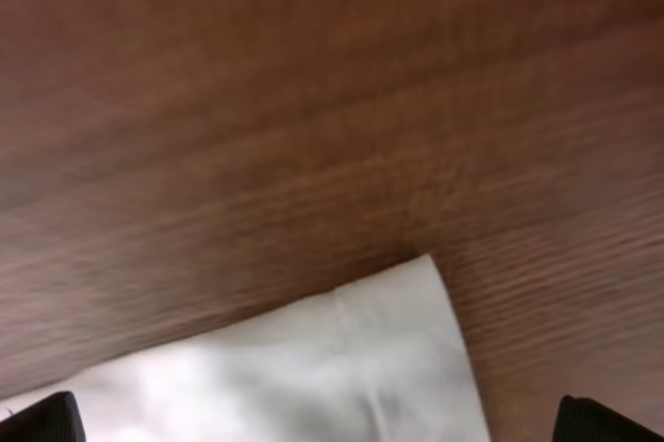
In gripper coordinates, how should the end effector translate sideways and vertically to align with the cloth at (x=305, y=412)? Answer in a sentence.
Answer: Shift 0.006 m to the left and 0.022 m down.
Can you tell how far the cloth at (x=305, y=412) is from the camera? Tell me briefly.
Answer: Depth: 0.127 m.
